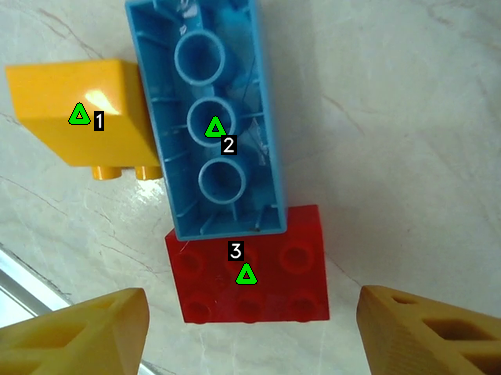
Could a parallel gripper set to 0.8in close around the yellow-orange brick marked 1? no
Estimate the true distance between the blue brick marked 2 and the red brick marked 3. around 1.7in
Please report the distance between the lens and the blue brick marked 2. around 3.5in
